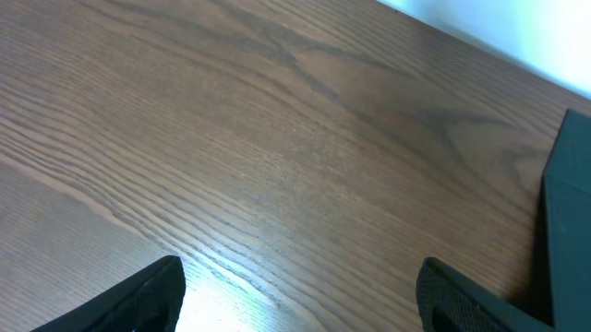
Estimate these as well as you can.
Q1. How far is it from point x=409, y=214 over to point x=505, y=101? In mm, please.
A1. ~167 mm

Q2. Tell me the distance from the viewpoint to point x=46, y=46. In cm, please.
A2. Close to 34.5 cm.

